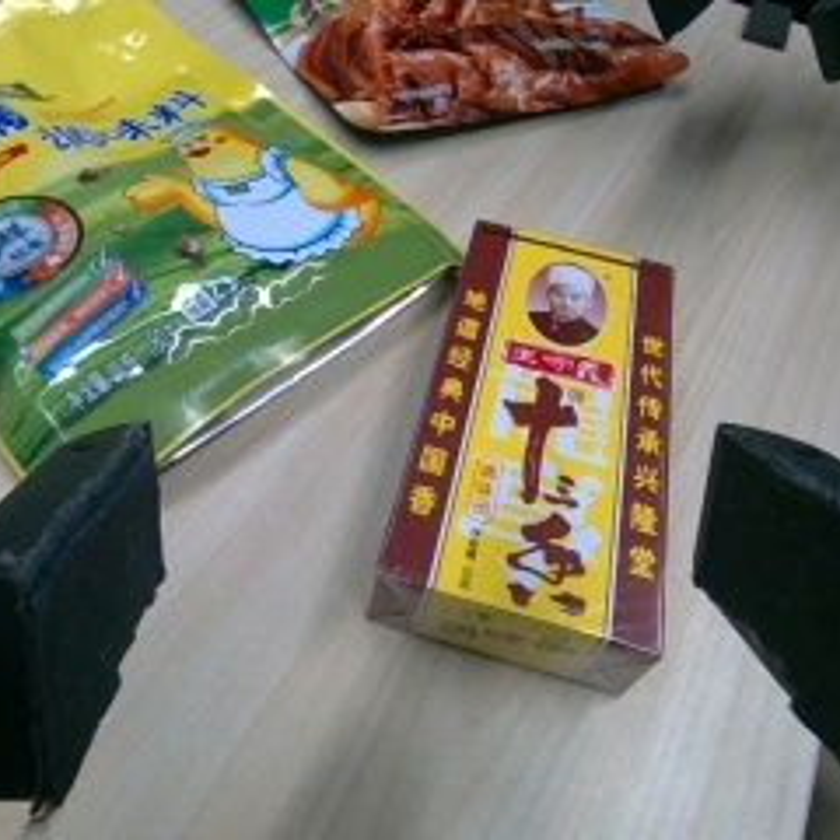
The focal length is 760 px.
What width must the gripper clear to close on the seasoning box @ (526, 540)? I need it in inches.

~2.3 in

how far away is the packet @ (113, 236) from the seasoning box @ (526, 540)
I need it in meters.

~0.134 m

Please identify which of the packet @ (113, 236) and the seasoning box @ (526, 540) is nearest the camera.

the seasoning box

